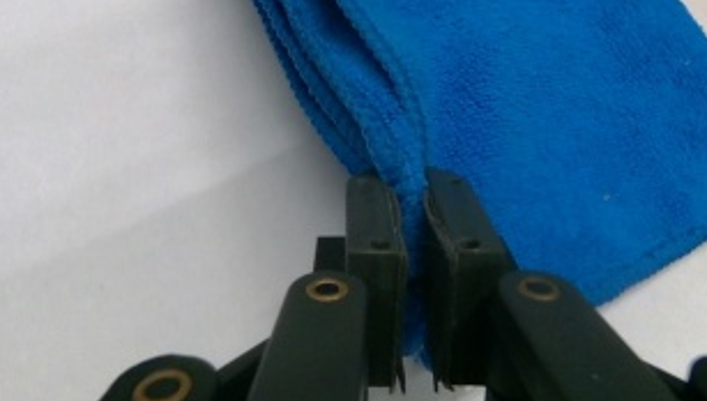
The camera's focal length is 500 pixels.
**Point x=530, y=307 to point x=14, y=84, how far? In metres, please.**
0.140 m

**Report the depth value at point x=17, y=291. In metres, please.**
0.116 m

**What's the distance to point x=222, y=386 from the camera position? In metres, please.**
0.063 m

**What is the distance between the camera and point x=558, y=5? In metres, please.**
0.160 m

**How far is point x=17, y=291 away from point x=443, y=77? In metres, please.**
0.116 m

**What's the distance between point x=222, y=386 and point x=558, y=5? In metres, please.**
0.154 m

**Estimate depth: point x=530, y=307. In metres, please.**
0.067 m

